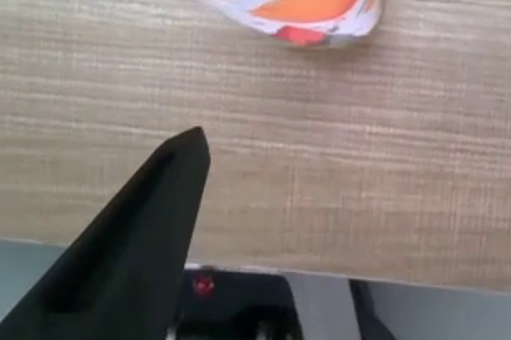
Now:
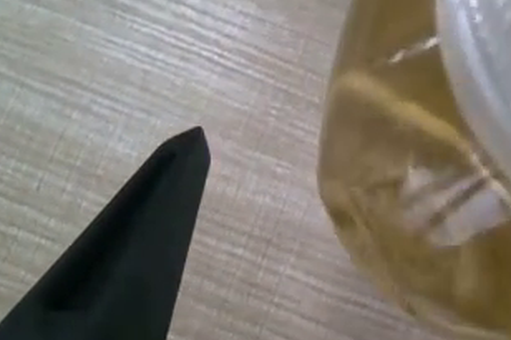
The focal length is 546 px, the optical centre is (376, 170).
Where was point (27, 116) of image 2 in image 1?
[11, 14]
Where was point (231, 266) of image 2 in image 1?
[185, 75]
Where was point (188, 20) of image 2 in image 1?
out of view
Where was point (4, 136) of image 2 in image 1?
[2, 33]
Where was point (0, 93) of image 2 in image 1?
out of view
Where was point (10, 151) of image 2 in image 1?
[10, 42]
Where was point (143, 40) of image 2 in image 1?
out of view
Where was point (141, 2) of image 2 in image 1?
out of view
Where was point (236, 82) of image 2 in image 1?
out of view
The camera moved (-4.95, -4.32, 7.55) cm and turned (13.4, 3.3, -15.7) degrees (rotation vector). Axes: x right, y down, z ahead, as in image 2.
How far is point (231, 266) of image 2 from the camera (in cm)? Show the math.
In image 1: (185, 75)
Lens distortion: small
With the camera's turn undone = (185, 75) rotated by (-13.4, -3.3, 15.7) degrees = (170, 149)
Parallax in y = 149 − 266 = -117 px
Pixels from centre = 149 − 170 = -21 px
Depth = (focal length × move down − pixels from centre × move ahead) / parallax = (546 × (-4.32) − (-21) × 7.55) / (-117) = (-2358.72 − (-158.55)) / (-117) = -2200.17 / (-117) = 18.8 cm
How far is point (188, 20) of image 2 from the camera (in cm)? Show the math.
In image 1: out of view, so can't triangulate
Depth ≈ 20.1 cm
